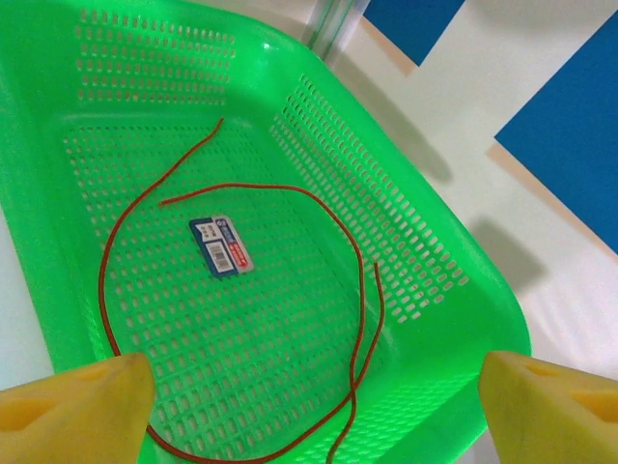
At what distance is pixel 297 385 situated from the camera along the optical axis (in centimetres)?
25.3

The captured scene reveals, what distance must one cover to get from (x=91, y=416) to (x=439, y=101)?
406mm

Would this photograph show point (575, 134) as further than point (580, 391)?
Yes

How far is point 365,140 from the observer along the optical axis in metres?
0.323

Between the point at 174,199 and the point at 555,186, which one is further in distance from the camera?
the point at 555,186

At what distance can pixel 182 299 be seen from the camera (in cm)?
25.5

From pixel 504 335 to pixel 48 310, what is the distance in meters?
0.243

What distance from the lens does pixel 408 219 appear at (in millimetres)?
301

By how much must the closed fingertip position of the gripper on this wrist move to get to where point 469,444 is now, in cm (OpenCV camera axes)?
(7.1, 6.2, 7.7)

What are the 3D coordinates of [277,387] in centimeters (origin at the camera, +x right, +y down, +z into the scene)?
(-2.1, 10.1, 24.6)

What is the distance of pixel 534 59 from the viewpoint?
1.072 ft

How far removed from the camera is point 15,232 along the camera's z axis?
13.6cm

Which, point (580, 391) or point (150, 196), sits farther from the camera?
point (150, 196)

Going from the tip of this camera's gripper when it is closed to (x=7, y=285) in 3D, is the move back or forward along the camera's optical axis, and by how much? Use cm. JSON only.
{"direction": "forward", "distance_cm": 2.9}

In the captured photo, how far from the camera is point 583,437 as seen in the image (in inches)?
2.37

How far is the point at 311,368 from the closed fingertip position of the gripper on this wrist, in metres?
0.182

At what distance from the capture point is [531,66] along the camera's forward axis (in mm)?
329

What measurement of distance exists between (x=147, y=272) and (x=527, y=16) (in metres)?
0.371

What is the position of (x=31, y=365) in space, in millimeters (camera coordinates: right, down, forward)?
(-83, 40, 113)

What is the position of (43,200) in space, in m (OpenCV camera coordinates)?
(-0.113, -0.013, 0.160)

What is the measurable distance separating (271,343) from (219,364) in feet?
0.130

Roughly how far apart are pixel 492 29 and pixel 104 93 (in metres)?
0.349

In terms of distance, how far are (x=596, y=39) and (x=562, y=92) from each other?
0.041 m

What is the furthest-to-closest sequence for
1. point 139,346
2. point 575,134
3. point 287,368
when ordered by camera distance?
point 575,134
point 287,368
point 139,346

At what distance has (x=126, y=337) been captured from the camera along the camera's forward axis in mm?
224

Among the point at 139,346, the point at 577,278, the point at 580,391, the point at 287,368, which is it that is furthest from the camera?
the point at 577,278

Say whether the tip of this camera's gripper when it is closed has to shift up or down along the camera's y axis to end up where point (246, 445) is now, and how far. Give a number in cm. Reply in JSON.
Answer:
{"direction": "down", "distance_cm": 8.8}
